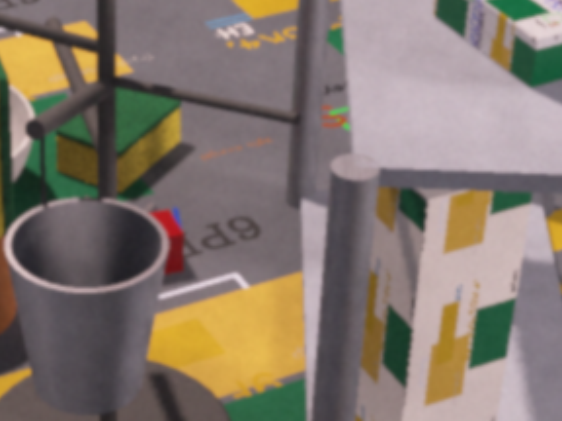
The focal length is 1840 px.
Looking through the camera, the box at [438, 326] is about one hundred three centimetres away.
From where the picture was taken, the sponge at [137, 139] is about one hundred thirty-four centimetres away.
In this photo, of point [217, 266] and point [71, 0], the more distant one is point [71, 0].
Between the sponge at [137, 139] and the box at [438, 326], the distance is thirty-nine centimetres.
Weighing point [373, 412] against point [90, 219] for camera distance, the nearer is point [90, 219].
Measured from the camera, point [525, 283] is one hundred twenty-six centimetres away.
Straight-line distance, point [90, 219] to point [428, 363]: twenty-three centimetres.
